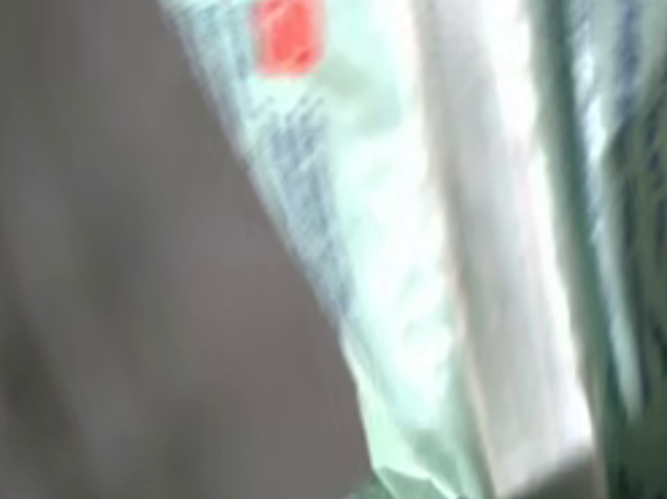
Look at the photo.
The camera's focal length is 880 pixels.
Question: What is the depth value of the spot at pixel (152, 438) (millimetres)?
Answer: 154mm

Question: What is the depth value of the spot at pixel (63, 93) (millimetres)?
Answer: 136mm

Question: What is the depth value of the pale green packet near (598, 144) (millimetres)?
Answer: 63mm

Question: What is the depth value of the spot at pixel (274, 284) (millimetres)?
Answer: 128mm

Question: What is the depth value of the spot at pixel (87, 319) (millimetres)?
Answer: 152mm

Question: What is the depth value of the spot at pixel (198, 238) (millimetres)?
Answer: 132mm

